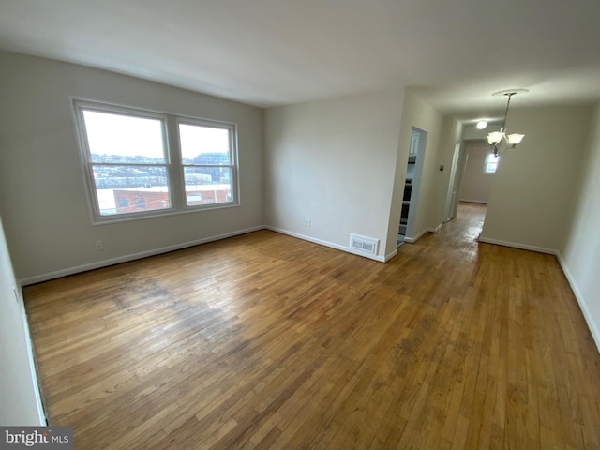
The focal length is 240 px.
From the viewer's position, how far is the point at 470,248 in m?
4.61

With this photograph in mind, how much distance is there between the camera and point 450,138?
5.14 metres

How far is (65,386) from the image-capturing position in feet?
5.32

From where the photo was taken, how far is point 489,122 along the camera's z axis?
5.42 meters

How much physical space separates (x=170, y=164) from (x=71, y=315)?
238 cm

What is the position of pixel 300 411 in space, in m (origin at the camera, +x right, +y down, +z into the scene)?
(0.00, 1.16, 1.51)

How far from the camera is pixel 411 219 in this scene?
4.76m

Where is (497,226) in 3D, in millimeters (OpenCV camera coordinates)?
(3979, 28, 4891)

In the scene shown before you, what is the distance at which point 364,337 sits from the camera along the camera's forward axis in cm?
218

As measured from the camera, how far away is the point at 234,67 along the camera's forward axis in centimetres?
283

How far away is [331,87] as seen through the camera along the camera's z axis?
11.3ft

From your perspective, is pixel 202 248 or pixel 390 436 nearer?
pixel 390 436

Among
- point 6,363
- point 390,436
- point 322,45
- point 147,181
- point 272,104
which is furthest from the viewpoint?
point 272,104

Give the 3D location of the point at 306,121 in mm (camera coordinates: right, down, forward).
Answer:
(111, -1883, 4410)

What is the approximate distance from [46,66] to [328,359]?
4204 mm

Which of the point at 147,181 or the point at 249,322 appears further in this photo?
the point at 147,181

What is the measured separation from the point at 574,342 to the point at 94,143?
18.5 ft

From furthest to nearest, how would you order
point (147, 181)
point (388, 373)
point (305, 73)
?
point (147, 181)
point (305, 73)
point (388, 373)

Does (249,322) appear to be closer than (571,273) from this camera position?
Yes

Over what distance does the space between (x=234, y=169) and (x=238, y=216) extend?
3.13ft

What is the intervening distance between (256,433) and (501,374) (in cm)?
181

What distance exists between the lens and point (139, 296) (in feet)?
8.87

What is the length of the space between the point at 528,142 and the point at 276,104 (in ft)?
15.2
